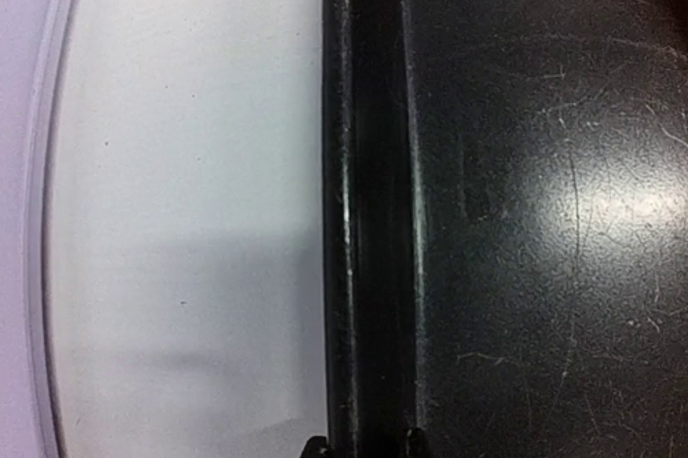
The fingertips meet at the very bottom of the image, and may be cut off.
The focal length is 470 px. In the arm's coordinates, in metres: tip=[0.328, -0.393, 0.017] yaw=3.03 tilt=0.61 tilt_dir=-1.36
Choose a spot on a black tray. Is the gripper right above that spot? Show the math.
Black tray: at (567, 268)
Going straight down, the gripper lands at: (362, 455)
Gap right in the picture ≈ 0.046 m
Gap up in the picture ≈ 0.040 m
Picture right, in the arm's axes = (cos(yaw), sin(yaw)) = (cos(3.03), sin(3.03)) = (-0.994, 0.111)
Picture up, in the arm's axes = (-sin(yaw), cos(yaw)) = (-0.111, -0.994)
Move = gap right · picture right + gap up · picture up = 0.046 · (-0.994, 0.111) + 0.040 · (-0.111, -0.994) = (-0.050, -0.035) m
New position = tip + move = (0.328, -0.393) + (-0.050, -0.035) = (0.278, -0.428) m
Distance to move = √((-0.050)² + (-0.035)²) = 0.061 m
Lined up (within 0.02 m)? 0.061 ≥ 0.02, so no
